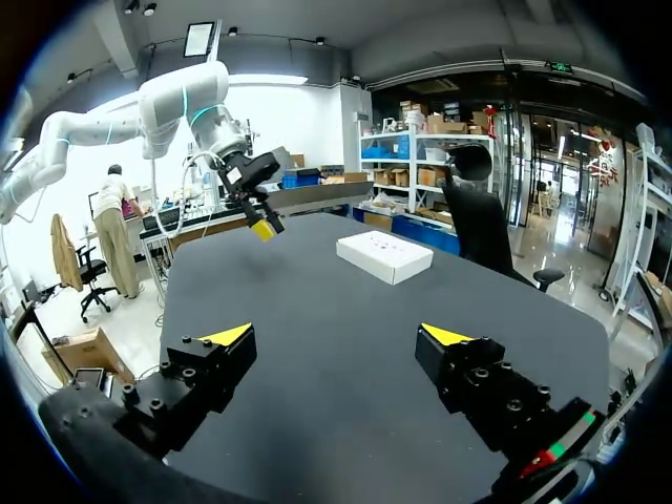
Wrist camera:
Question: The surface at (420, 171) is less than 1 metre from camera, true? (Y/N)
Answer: N

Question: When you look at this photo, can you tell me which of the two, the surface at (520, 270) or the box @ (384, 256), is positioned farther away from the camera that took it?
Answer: the surface at (520, 270)

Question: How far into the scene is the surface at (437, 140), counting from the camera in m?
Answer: about 2.51 metres

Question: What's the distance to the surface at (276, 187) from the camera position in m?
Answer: about 2.72 metres

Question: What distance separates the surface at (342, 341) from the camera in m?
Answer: about 0.29 metres

